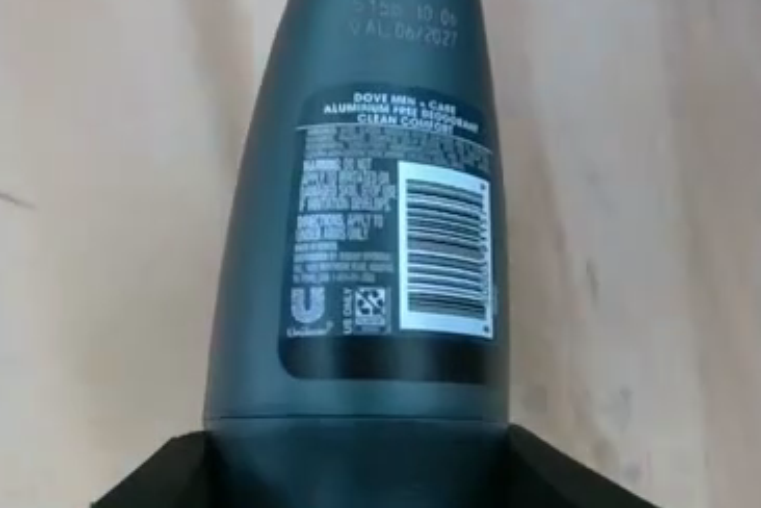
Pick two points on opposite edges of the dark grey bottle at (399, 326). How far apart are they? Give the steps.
Actual size ≈ 4.1 cm
Endpoints: (217, 326), (506, 326)
Size in the image = 506 − 217 = 289 px
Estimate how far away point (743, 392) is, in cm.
14.4
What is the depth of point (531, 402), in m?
0.151
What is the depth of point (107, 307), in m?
0.163
